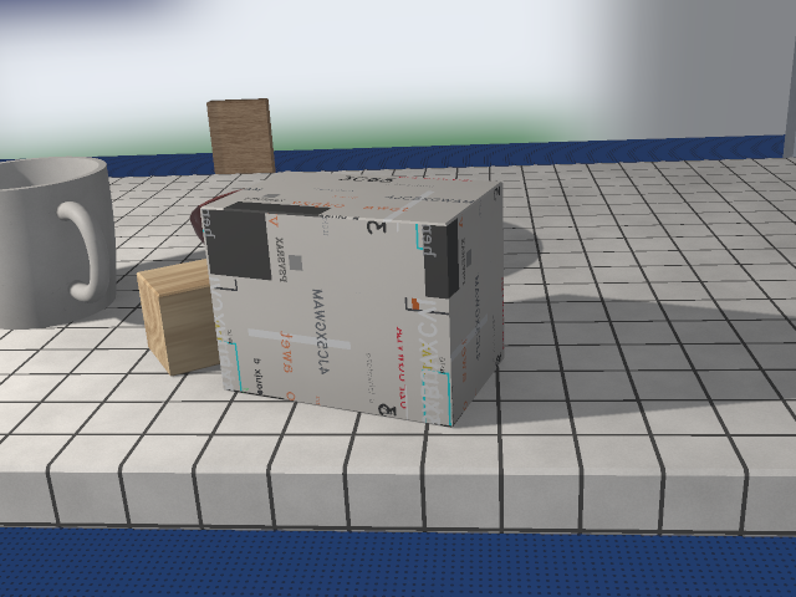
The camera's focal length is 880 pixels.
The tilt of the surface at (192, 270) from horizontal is 0°.
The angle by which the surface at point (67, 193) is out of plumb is 0°.
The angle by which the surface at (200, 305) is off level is 90°.
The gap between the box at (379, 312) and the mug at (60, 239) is 9.3 cm.
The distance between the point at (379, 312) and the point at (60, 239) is 21.9 cm.
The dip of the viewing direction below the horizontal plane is 20°.
